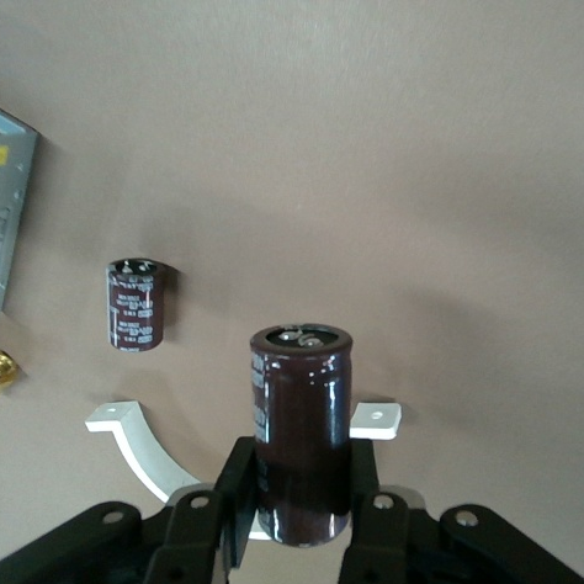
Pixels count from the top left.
Looking at the electrolytic capacitor, how wide is it? (Unit: millimeters) Answer in JSON.
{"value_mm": 28}

How far is the white curved bracket from me, looking through this camera? (Unit: millimeters) Answer in JSON.
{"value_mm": 308}

longest dimension the electrolytic capacitor
(Unit: millimeters) Answer in JSON.
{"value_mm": 66}

